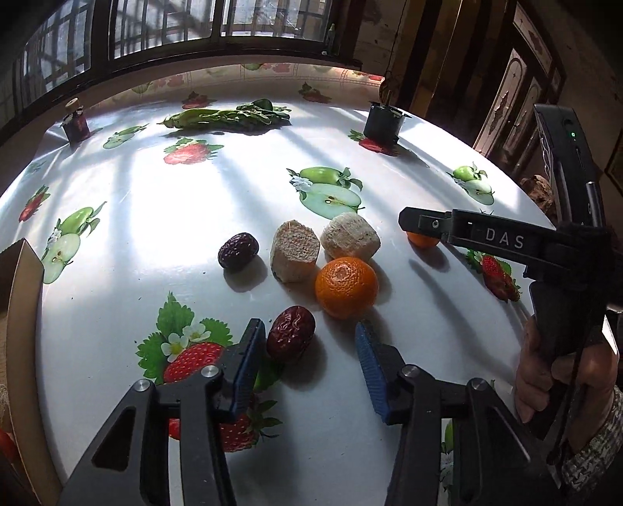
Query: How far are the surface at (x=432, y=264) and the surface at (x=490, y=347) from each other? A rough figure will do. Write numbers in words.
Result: nine centimetres
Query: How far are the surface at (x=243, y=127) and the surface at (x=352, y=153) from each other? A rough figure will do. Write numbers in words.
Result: sixteen centimetres
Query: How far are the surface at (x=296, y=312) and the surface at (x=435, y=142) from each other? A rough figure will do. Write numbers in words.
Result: forty-four centimetres
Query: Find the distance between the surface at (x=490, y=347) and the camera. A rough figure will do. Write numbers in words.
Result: fourteen centimetres
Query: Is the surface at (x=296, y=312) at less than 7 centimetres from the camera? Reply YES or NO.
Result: NO
